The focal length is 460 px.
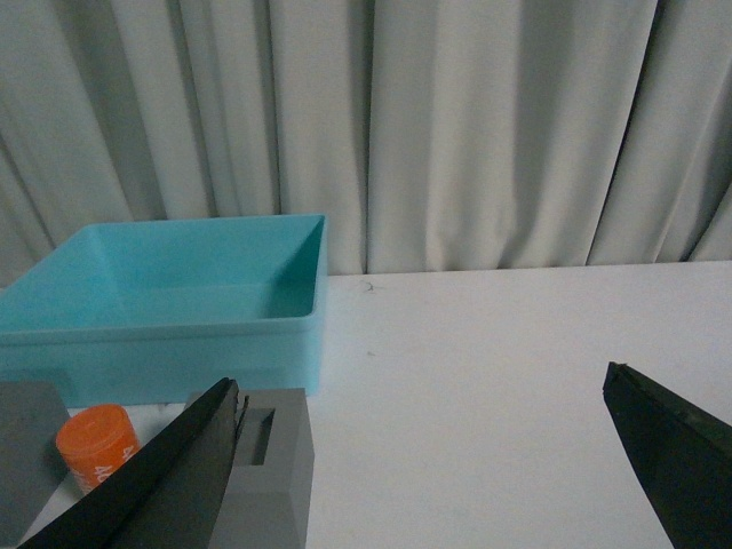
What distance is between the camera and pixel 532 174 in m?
0.579

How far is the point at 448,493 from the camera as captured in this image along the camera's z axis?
359 mm

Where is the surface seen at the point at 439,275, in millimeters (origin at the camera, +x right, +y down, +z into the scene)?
(103, -7, 647)

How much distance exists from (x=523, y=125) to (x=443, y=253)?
19.6 centimetres

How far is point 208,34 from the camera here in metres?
0.474

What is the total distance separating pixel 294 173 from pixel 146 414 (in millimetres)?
315

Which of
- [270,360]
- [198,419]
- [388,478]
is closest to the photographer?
[198,419]

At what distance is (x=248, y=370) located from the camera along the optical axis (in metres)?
0.424

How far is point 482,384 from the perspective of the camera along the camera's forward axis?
461 mm

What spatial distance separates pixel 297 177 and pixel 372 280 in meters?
0.174

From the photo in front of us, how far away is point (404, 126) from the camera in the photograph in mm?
525

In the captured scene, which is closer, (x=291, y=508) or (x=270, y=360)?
(x=291, y=508)

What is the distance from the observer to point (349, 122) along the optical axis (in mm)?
538

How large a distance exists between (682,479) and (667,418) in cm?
1.0

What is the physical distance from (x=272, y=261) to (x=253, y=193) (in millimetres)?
93

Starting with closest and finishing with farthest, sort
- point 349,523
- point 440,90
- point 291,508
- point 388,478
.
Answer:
1. point 291,508
2. point 349,523
3. point 388,478
4. point 440,90

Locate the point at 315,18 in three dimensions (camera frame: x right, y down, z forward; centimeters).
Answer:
(-5.4, -27.2, 47.0)

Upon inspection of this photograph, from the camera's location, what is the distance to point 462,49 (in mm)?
491

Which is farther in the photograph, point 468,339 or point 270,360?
point 468,339

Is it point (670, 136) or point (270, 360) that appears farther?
point (670, 136)

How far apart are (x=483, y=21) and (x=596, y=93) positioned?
0.155 metres

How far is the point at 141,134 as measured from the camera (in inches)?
21.64

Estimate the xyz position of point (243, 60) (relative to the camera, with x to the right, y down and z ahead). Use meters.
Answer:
(-0.134, -0.238, 0.489)
